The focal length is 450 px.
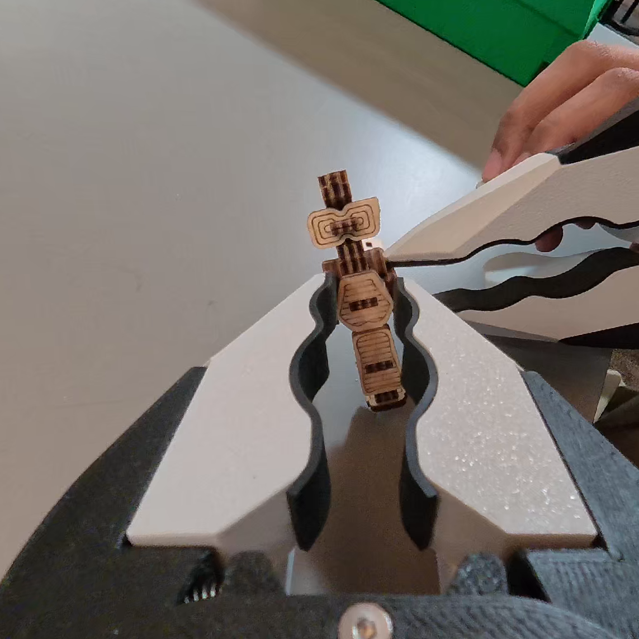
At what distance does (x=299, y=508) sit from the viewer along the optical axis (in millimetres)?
70

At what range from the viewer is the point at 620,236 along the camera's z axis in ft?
0.56

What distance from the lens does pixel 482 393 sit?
8.5 centimetres

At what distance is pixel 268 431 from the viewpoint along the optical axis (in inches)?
3.21

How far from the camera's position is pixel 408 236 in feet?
0.51

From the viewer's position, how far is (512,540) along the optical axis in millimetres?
60

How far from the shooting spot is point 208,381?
9.4cm

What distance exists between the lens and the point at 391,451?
18.1 cm
